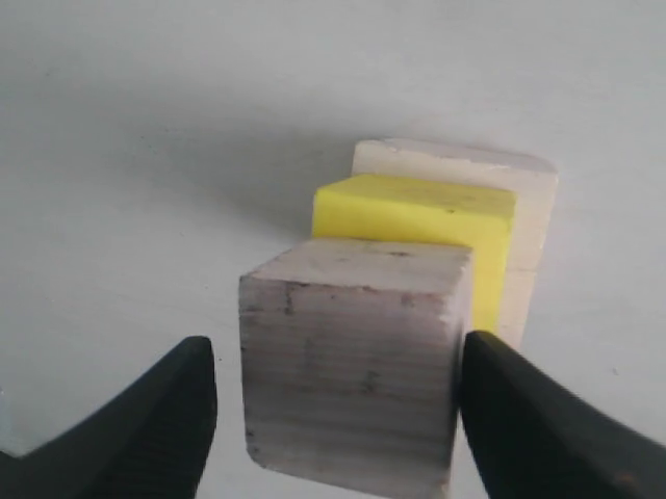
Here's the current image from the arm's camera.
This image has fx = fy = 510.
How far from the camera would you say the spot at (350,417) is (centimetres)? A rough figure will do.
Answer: Its depth is about 12 centimetres.
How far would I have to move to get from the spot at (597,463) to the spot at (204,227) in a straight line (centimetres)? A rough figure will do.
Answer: About 31 centimetres apart.
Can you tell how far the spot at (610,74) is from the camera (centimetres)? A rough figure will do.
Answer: Approximately 25 centimetres.
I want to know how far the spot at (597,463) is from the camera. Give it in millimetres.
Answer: Looks like 71 millimetres.
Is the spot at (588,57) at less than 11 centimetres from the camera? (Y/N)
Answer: N
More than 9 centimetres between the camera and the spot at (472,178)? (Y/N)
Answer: Y
